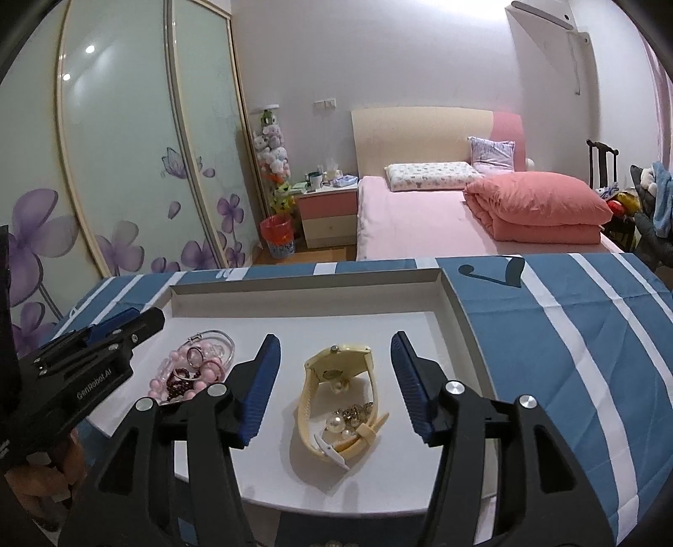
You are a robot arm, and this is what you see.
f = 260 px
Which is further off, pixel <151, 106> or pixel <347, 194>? pixel <347, 194>
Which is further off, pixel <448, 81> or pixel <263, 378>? pixel <448, 81>
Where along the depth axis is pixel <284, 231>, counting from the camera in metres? 1.88 metres
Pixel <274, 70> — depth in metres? 1.60 metres
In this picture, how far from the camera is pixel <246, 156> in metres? 1.91 metres
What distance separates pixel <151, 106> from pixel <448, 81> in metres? 2.06 metres
